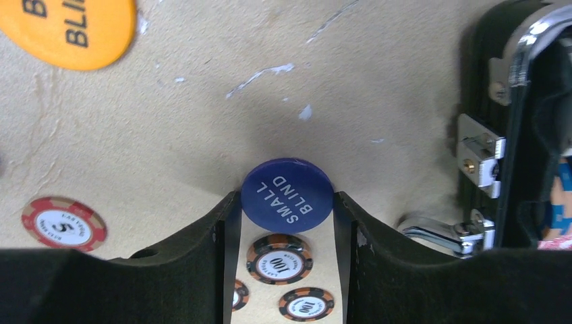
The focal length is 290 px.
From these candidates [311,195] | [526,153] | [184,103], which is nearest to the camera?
[526,153]

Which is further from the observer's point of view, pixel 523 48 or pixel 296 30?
pixel 296 30

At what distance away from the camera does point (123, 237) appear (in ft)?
0.54

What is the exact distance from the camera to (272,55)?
4.42 inches

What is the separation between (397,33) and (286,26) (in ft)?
0.14

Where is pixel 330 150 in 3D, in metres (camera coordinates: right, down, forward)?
(0.018, -0.008, 0.138)

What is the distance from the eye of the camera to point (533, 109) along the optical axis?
0.09 metres

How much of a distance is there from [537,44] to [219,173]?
0.415 feet

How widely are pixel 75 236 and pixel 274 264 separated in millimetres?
112

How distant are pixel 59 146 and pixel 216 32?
9.0 cm

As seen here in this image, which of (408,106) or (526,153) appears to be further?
(408,106)

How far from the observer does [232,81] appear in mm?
117

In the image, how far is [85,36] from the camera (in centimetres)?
10.2

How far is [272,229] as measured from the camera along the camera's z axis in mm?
156

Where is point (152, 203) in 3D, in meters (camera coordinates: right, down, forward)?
(-0.072, 0.019, 0.151)

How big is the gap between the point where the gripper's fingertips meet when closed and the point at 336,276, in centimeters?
7.9

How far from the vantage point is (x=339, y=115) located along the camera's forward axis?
128mm

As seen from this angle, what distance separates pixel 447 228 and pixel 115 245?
7.14 inches

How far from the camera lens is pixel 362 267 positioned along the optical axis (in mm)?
84

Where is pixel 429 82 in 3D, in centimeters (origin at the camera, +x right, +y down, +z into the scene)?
(5.7, -3.5, 12.1)

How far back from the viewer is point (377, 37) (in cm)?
11.0

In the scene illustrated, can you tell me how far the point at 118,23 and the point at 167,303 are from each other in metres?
0.10

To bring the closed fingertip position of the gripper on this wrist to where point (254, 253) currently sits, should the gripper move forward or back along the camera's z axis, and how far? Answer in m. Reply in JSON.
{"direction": "forward", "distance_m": 0.019}

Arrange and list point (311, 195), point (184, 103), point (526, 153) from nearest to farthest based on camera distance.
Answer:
point (526, 153)
point (184, 103)
point (311, 195)

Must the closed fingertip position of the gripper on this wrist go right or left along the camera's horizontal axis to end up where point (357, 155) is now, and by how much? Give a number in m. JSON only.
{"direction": "right", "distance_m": 0.033}

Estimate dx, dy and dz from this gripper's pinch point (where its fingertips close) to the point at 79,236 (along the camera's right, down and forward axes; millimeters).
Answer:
(-115, 23, 10)

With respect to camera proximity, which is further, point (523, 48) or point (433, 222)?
point (433, 222)
